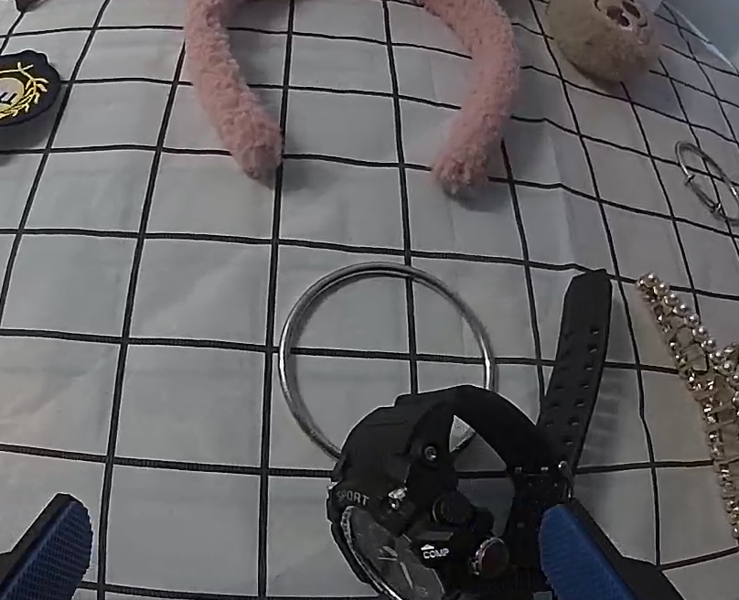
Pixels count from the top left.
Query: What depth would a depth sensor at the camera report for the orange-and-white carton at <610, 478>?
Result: no orange-and-white carton in view
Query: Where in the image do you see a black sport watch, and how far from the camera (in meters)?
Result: <440, 509>, 0.114m
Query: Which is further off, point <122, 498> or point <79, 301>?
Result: point <79, 301>
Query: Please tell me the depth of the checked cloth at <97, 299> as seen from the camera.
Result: around 0.169m
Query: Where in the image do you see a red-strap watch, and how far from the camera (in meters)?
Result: no red-strap watch in view
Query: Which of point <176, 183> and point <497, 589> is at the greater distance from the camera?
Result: point <176, 183>
